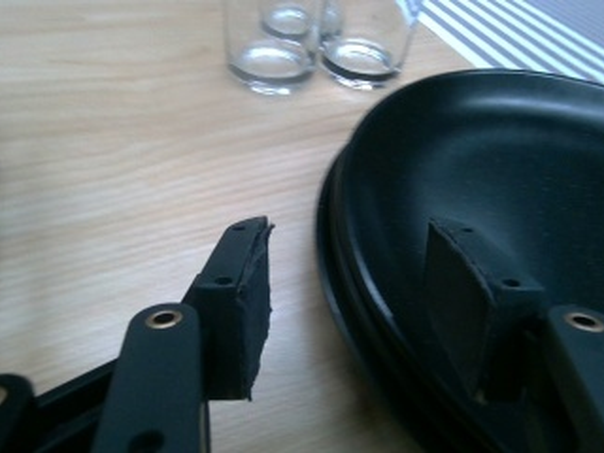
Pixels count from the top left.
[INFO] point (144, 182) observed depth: 7.8 in
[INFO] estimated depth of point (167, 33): 11.6 in
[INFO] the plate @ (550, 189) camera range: 7.4 in
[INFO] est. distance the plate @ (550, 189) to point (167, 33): 10.5 in
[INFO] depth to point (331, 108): 10.1 in
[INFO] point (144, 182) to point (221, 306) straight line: 5.6 in
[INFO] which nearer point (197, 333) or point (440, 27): point (197, 333)
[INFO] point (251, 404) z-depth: 5.4 in
